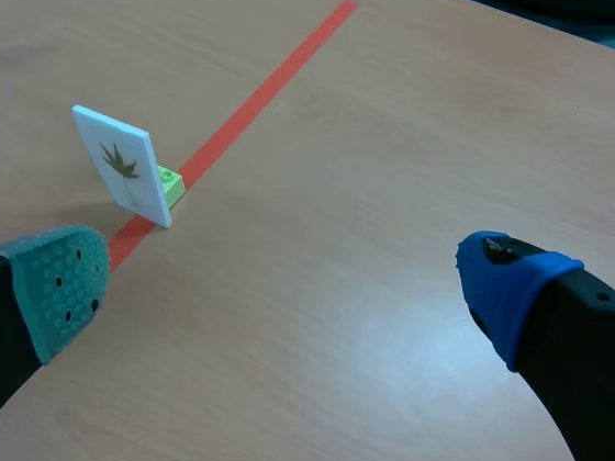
Q: So how much further back is the spot at [194, 138] than the card located at [122, 164], then? Roughly is fine.
A: around 4 in
Q: Measure the card located at [122, 164] to the spot at [194, 138], straight line. Roughly is fine.
A: around 4 in
Q: Estimate the camera's range to the spot at [43, 89]. Roughly is fine.
A: around 17 in
